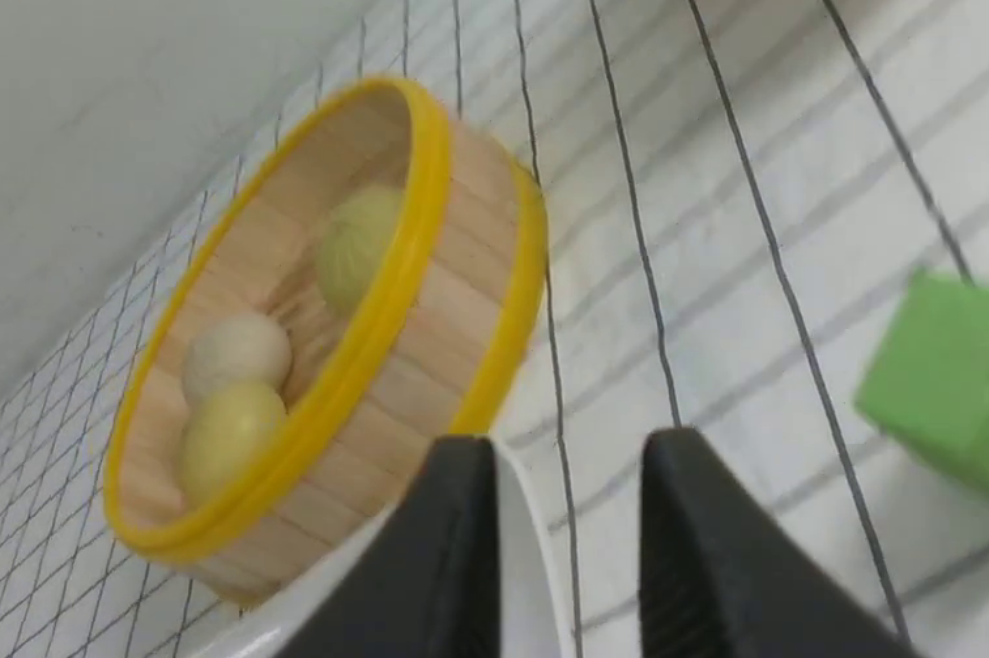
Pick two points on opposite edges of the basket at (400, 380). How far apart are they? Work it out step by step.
Real size ≈ 20.6 cm
Opposite edges: (180, 568), (487, 136)
Size in the image = √((487 - 180)² + (568 - 136)²) = 530 px
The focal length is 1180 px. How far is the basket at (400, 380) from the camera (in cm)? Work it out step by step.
Distance from the camera = focal length · real size / size in the image = 1180 · 20.6 / 530 = 45.9 cm
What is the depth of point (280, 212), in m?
0.59
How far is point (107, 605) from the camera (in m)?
0.62
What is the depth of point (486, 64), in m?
0.62
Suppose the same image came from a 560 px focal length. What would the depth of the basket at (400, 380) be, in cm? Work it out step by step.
Distance from the camera = focal length · real size / size in the image = 560 · 20.6 / 530 = 21.8 cm
